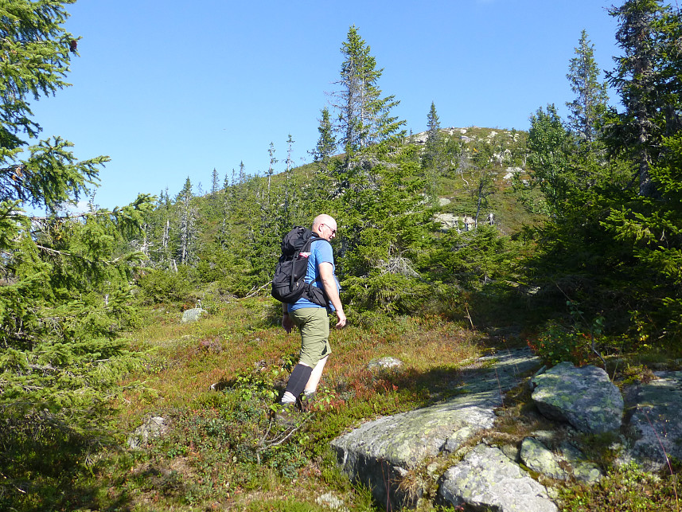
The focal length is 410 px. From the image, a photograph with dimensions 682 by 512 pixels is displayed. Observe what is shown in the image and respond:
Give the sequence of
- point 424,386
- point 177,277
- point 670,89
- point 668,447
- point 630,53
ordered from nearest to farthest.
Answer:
point 668,447 < point 424,386 < point 670,89 < point 630,53 < point 177,277

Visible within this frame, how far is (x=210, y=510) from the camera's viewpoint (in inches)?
187

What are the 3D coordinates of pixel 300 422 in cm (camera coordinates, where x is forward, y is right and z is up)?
(616, -62, -252)

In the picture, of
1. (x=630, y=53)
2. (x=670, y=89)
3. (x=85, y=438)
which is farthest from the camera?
(x=630, y=53)

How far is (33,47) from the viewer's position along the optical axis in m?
5.96

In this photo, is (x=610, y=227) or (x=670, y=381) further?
(x=610, y=227)

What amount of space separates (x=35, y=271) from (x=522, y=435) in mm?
6078

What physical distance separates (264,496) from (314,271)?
288 centimetres

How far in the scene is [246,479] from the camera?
5330mm

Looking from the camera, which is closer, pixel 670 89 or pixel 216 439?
pixel 216 439

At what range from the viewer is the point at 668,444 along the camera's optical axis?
408 cm

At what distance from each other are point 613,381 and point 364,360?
202 inches

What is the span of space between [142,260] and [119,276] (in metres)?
0.49

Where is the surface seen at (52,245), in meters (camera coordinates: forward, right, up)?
(5.67, -4.06, 0.15)

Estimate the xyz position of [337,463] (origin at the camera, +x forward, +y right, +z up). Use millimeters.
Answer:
(5441, -43, -2768)

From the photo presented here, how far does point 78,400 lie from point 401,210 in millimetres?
11459

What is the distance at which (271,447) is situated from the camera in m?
5.79

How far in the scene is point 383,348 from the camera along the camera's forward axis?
34.0 ft

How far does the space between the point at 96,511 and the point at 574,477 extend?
5.31 meters

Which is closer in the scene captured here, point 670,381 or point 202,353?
point 670,381

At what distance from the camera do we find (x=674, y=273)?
22.4ft

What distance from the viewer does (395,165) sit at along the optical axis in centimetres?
1545

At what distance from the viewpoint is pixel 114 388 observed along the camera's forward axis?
203 inches
